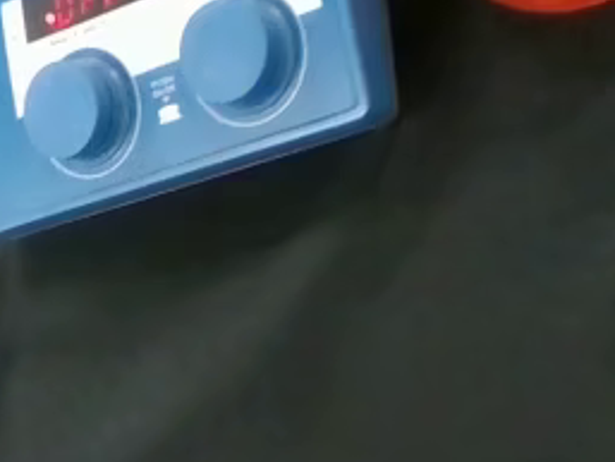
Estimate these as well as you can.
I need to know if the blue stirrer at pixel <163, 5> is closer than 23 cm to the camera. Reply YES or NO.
NO

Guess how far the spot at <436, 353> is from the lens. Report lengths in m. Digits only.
0.400

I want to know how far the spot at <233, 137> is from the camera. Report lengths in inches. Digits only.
17.4

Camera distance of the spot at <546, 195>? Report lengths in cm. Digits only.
40.1

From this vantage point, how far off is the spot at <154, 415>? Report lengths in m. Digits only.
0.449

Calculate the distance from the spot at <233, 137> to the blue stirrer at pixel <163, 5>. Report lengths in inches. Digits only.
1.9

